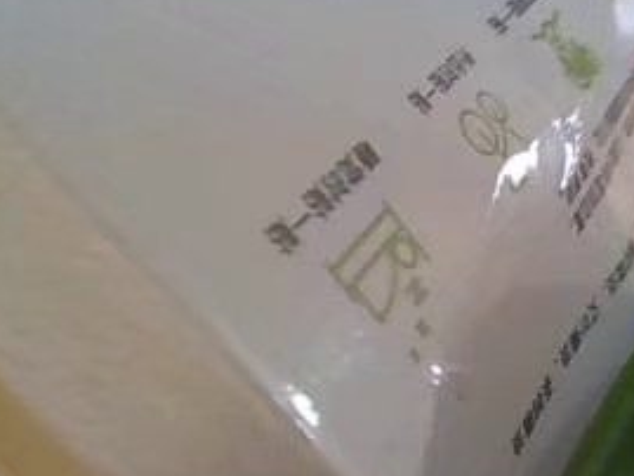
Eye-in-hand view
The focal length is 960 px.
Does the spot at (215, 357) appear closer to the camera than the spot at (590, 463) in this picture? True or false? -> true
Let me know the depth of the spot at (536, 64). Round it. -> 10 centimeters
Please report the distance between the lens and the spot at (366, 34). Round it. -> 8 centimeters
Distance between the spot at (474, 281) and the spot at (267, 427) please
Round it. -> 3 centimeters
